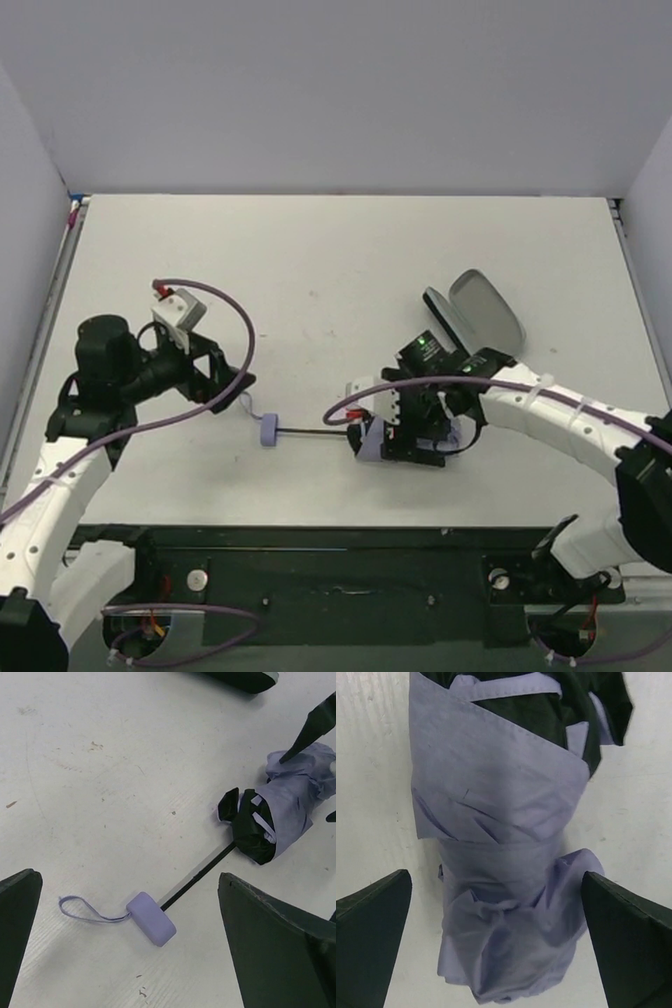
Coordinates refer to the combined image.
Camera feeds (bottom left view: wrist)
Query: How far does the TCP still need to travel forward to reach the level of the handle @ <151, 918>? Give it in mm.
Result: Approximately 55 millimeters.
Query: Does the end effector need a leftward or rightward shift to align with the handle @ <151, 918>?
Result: Right.
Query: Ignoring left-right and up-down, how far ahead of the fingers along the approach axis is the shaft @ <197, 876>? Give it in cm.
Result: Approximately 10.9 centimeters.
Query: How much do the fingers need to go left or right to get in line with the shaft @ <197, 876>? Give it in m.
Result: 0.071 meters to the right.
